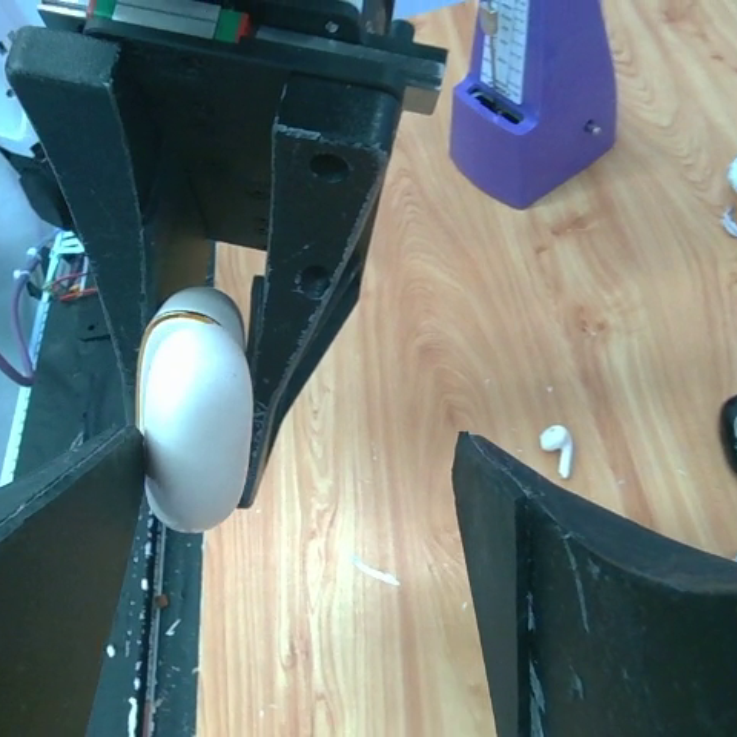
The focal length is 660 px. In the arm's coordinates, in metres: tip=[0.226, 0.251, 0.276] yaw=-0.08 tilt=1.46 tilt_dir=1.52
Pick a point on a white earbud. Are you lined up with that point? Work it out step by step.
White earbud: pixel (553, 441)
Spot straight below the gripper: (416, 650)
Gap right in the picture: about 0.092 m
Gap up in the picture: about 0.113 m
Picture right, in the arm's axes = (cos(yaw), sin(yaw)) = (cos(-0.08), sin(-0.08)) = (0.997, -0.080)
Picture up, in the arm's axes = (-sin(yaw), cos(yaw)) = (0.080, 0.997)
Move = gap right * picture right + gap up * picture up = 0.092 * (0.997, -0.080) + 0.113 * (0.080, 0.997) = (0.101, 0.105) m
New position = tip + move = (0.226, 0.251) + (0.101, 0.105) = (0.327, 0.356) m
Length of the move = sqrt(0.101^2 + 0.105^2) = 0.146 m
Lined up (within 0.02 m)? 0.146 >= 0.02, so no
